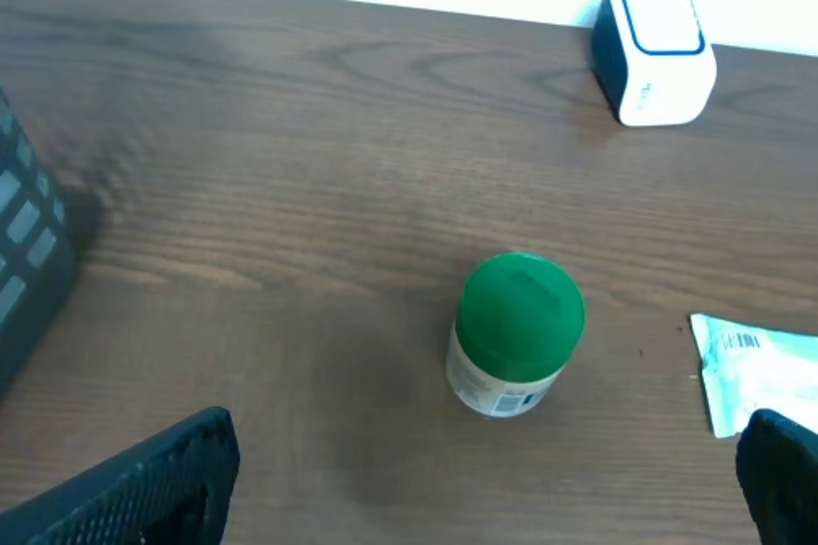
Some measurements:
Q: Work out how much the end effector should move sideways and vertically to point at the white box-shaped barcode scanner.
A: 145 mm to the right; 28 mm up
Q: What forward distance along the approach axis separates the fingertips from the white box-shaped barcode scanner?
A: 420 mm
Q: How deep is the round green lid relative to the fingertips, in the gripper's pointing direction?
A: 159 mm
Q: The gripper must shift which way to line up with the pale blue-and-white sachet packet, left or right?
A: Right
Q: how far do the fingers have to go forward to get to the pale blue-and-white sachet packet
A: 204 mm
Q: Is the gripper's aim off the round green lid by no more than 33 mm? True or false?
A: False
